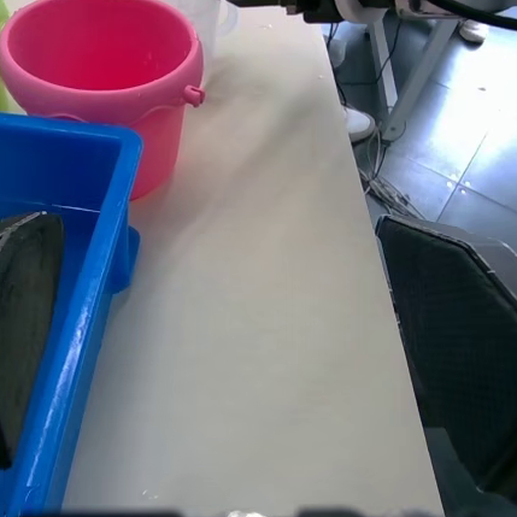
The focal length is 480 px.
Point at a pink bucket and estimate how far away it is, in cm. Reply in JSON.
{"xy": [100, 78], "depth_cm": 31.6}
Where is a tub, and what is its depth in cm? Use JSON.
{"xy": [69, 327], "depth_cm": 17.7}
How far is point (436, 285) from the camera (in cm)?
7.9
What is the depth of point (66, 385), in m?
0.164
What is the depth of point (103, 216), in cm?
20.9
